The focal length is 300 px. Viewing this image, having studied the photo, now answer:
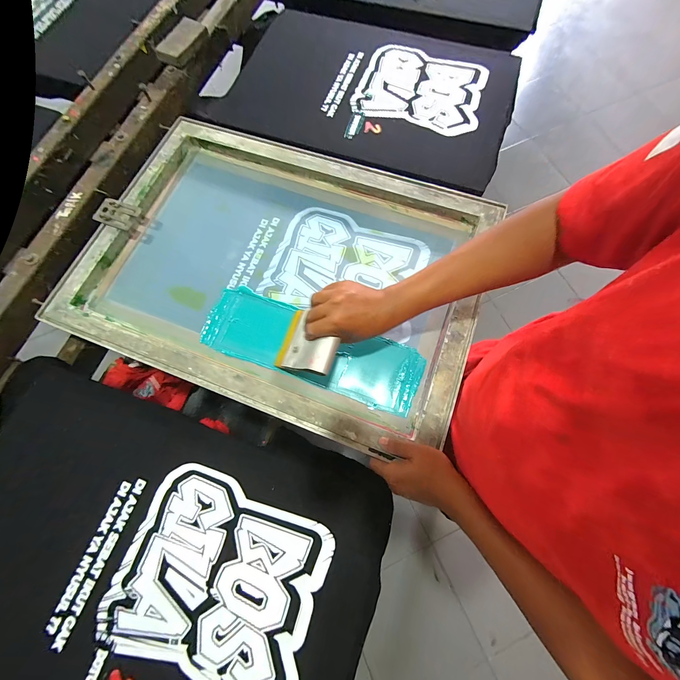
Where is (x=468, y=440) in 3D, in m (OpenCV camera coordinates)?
(0.161, 0.126, 0.368)

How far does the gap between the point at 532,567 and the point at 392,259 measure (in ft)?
1.49

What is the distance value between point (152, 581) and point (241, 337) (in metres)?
0.35

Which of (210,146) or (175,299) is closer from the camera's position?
(175,299)

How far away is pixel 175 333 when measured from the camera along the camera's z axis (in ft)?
1.63

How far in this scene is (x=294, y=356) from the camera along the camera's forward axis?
1.413ft

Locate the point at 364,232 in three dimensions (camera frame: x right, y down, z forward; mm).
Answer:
(44, -198, 543)

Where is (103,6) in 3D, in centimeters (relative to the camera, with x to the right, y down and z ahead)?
(-62.9, -88.8, 78.4)

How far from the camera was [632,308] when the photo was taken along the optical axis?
0.682 feet

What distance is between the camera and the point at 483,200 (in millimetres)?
528

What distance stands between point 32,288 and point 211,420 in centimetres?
58.3

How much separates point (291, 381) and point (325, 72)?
0.81 meters

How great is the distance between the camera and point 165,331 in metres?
0.50

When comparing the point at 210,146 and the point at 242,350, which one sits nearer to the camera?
the point at 242,350

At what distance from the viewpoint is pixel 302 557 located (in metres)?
0.40

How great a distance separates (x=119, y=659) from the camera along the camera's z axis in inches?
14.71

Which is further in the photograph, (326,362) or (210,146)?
(210,146)

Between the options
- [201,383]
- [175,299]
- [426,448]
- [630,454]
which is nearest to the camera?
[630,454]

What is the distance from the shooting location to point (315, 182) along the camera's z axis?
22.69 inches

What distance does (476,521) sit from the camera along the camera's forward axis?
0.34m

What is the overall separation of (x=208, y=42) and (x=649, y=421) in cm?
101.2

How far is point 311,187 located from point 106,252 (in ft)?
1.27

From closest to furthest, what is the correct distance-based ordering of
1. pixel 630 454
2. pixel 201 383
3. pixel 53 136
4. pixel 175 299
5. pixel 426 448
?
pixel 630 454, pixel 426 448, pixel 201 383, pixel 175 299, pixel 53 136
